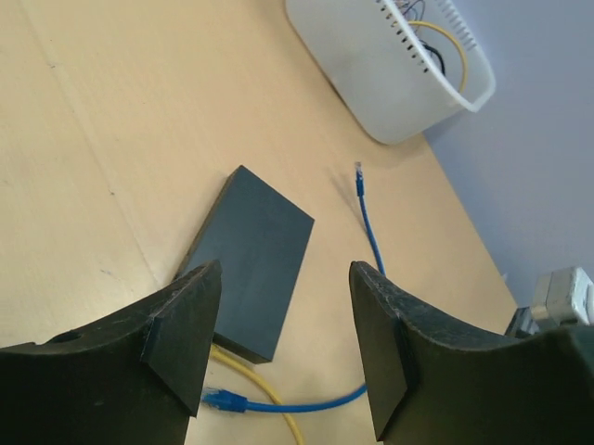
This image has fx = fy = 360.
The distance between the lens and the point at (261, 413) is 0.30 m.
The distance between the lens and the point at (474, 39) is 0.63 m.
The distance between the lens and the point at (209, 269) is 0.13 m.
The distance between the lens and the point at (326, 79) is 0.56 m.
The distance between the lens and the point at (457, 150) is 0.72 m.
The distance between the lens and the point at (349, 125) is 0.55 m.
